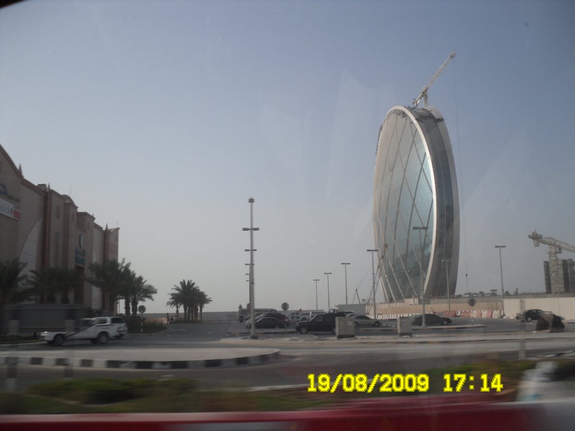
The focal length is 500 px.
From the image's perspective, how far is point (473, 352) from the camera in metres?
6.92

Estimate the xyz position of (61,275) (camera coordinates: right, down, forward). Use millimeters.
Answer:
(-15819, 4186, 35000)

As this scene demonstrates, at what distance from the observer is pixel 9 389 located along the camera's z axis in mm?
5180

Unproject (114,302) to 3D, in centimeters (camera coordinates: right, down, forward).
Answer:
(-1405, 708, 4056)

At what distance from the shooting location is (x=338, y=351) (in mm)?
15711

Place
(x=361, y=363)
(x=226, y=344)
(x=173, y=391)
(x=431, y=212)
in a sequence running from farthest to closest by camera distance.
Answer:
(x=431, y=212), (x=226, y=344), (x=361, y=363), (x=173, y=391)

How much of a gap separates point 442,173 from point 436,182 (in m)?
1.35

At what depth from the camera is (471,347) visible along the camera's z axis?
8.89 metres

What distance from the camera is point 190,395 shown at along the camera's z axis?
5105mm

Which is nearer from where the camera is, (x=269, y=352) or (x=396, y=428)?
(x=396, y=428)

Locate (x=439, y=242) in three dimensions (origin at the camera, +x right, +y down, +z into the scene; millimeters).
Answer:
(18510, 3250, 60938)

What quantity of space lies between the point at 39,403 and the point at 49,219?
3716 cm

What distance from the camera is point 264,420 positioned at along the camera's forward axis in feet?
13.2

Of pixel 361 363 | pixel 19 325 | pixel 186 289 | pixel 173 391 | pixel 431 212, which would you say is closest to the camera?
pixel 173 391

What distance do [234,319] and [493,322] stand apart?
39.7 meters

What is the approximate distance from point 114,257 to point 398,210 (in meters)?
43.3

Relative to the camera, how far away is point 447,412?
4121 millimetres

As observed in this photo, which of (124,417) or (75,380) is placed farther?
(75,380)

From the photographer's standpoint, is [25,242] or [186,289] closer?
[186,289]

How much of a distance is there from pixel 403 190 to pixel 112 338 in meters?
51.9

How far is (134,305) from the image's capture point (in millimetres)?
35969

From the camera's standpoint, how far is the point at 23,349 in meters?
19.0

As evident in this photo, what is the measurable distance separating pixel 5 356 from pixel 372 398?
724 centimetres
